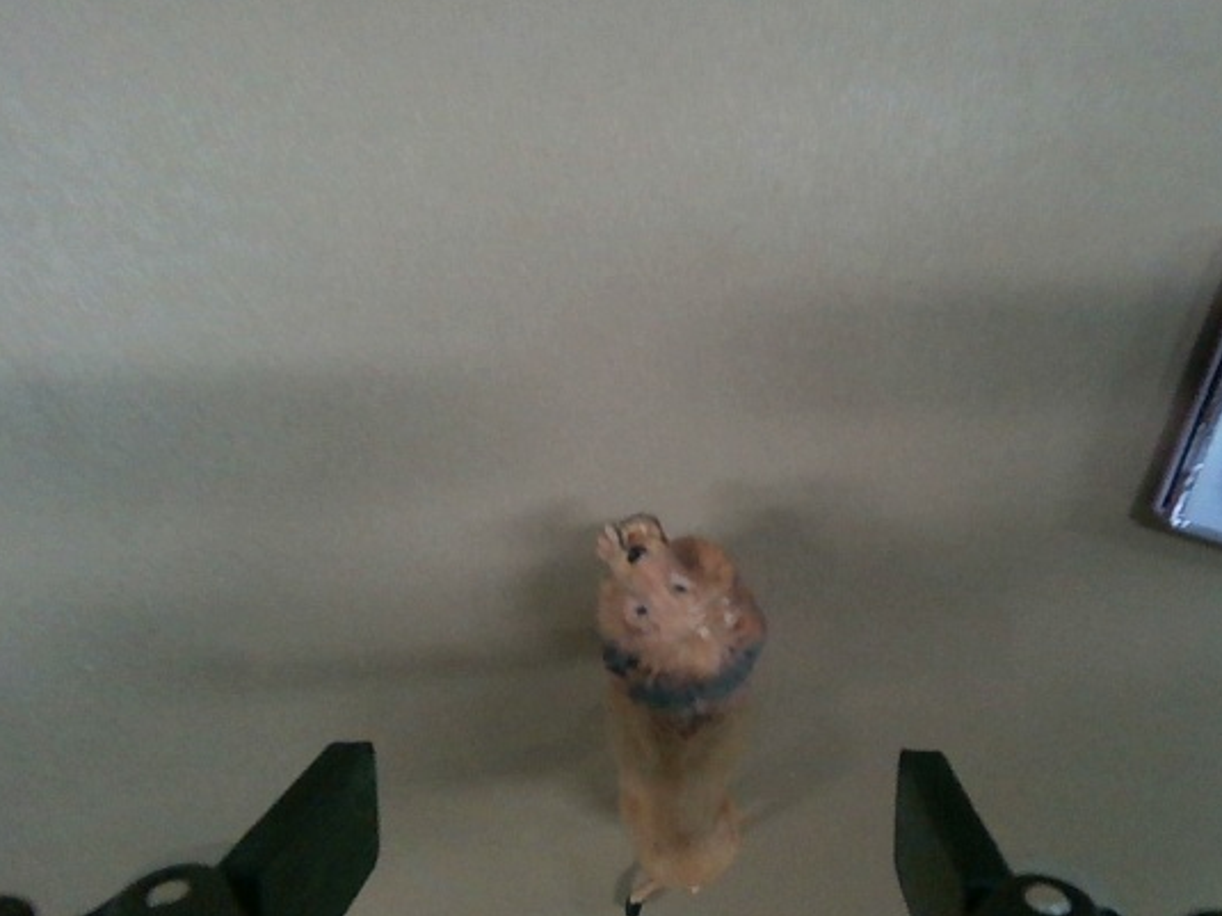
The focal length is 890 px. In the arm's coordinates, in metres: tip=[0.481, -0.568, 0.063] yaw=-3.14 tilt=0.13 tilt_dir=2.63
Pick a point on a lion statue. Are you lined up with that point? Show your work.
Lion statue: pixel (677, 697)
Spot straight below the gripper: (633, 752)
Error right in the image ~ 0.008 m
Error up in the image ~ 0.019 m
Image right, in the arm's axes = (cos(yaw), sin(yaw)) = (cos(-3.14), sin(-3.14)) = (-1.000, -0.002)
Image up, in the arm's axes = (-sin(yaw), cos(yaw)) = (0.002, -1.000)
Move = error right * image right + error up * image up = 0.008 * (-1.000, -0.002) + 0.019 * (0.002, -1.000) = (-0.008, -0.019) m
Target = tip + move = (0.481, -0.568) + (-0.008, -0.019) = (0.473, -0.587) m
Distance to move = sqrt((-0.008)**2 + (-0.019)**2) = 0.021 m
Lined up (within 0.02 m)? 0.021 >= 0.02, so no
